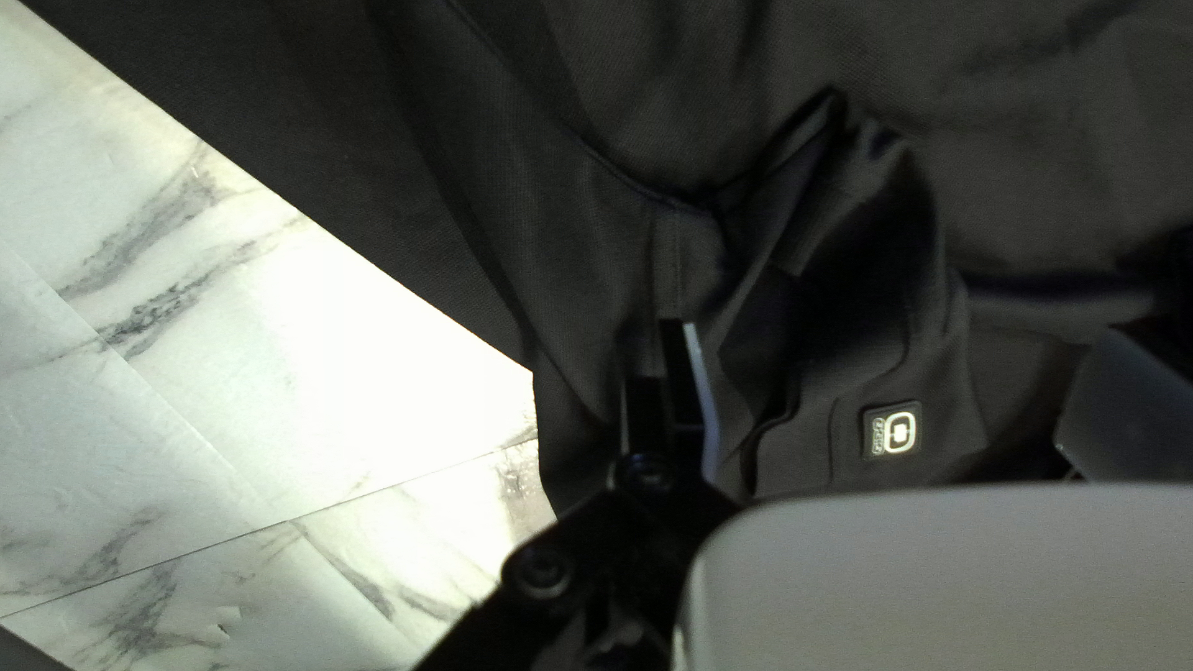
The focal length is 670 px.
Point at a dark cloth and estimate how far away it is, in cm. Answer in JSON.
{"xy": [561, 164], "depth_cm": 18.7}
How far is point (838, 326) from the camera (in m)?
0.195
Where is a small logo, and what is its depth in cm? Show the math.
Pixel: (892, 437)
Edges: (864, 430), (920, 428)
Span in the image = √((920 − 864)² + (430 − 428)²) = 56 px
Real span ≈ 2.1 cm
Distance from the camera = focal length × real span ÷ span in the image = 670 × 2.1 ÷ 56 = 25.1 cm
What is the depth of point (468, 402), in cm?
24.8
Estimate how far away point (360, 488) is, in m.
0.270
